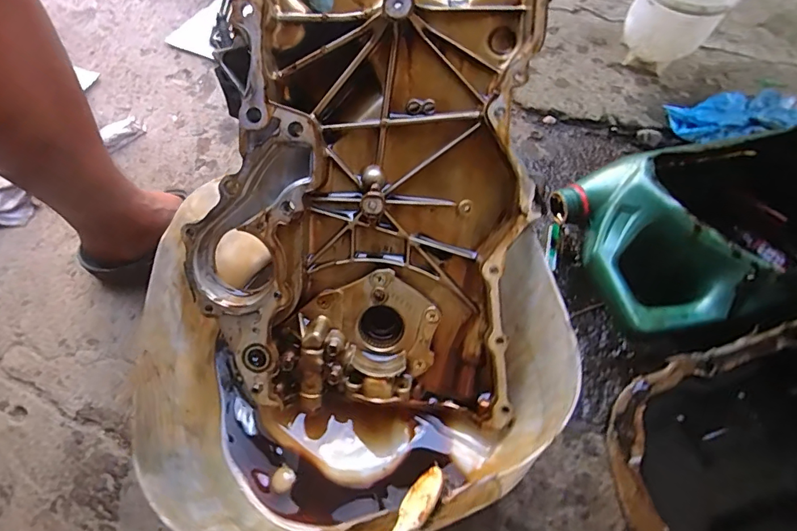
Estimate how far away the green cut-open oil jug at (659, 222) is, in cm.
47.3
